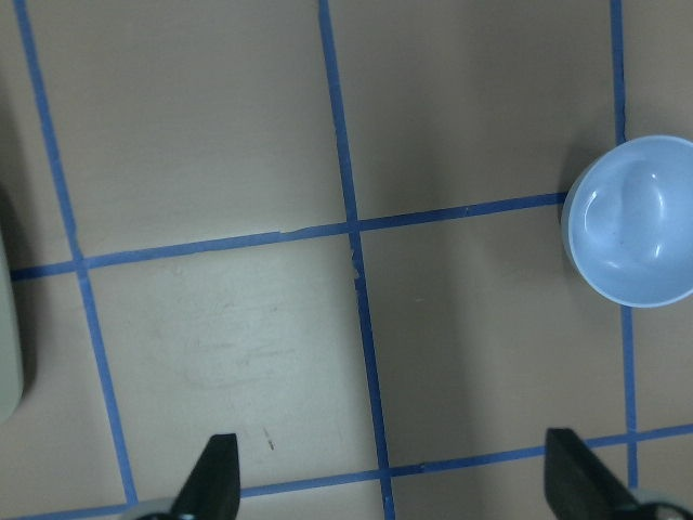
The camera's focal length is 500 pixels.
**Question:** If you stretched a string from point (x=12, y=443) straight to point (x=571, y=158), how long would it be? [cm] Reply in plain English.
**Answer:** They're about 56.4 centimeters apart.

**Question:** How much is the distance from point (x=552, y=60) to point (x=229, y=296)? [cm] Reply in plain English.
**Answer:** The distance is about 34.3 centimeters.

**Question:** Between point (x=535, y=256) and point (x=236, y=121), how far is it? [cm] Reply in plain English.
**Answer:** It comes to 28.5 centimeters.

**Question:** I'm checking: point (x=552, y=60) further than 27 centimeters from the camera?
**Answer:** yes

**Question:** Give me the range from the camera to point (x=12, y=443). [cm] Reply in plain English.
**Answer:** Depth: 45.9 centimeters.

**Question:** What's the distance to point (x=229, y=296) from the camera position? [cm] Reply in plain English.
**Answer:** The camera is 44.4 centimeters from point (x=229, y=296).

